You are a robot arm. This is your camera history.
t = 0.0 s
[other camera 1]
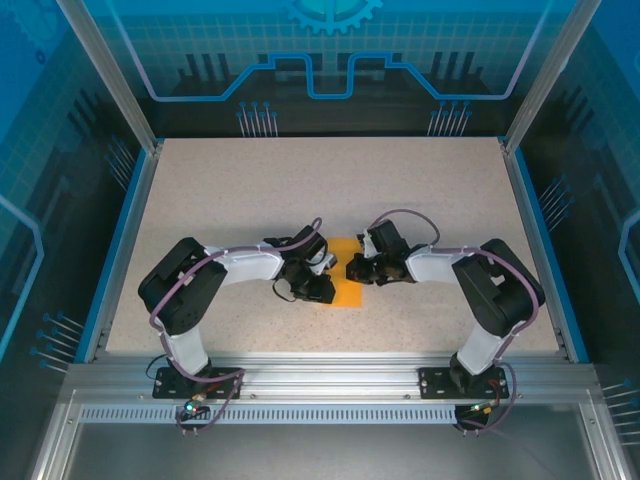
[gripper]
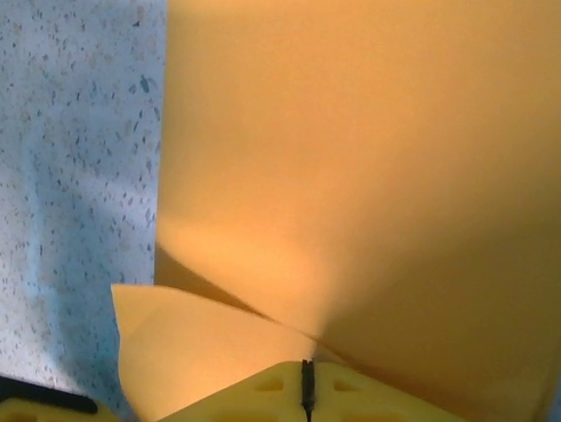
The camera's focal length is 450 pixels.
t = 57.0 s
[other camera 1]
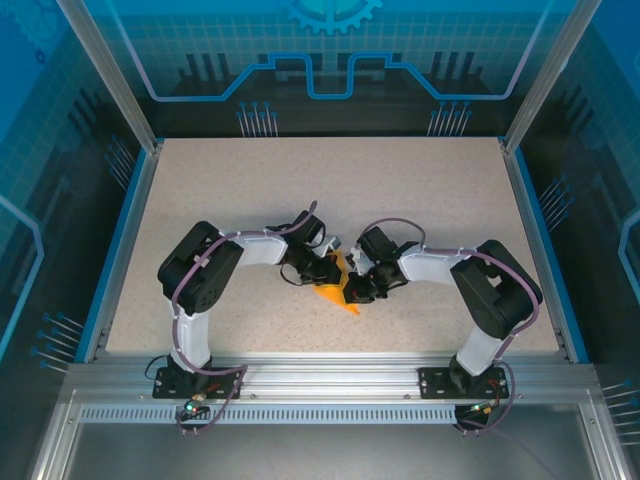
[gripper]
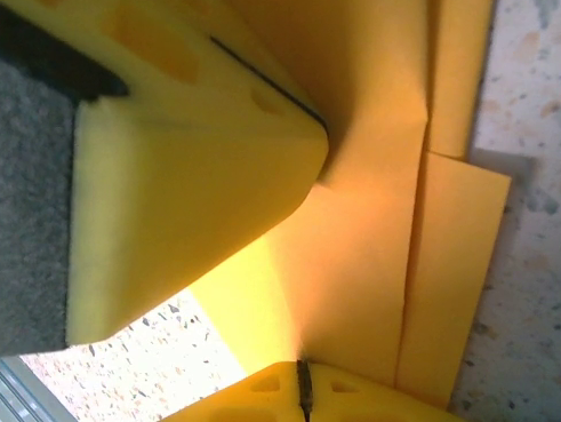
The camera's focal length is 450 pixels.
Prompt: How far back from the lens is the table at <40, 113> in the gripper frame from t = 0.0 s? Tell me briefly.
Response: Roughly 16.6 cm.

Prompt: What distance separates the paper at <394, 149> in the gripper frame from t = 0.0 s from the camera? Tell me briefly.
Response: Its depth is about 7.8 cm.

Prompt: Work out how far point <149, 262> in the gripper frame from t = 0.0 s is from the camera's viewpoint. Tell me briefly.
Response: Close to 13.3 cm.

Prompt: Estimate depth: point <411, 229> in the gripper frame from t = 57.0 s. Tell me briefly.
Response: Somewhere near 6.4 cm.

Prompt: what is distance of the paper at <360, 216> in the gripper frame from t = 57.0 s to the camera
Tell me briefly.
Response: It's about 6.8 cm away.

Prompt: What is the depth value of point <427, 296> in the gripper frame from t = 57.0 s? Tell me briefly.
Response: I'd say 6.6 cm.

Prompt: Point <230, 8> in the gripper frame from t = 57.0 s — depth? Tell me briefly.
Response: 6.9 cm.

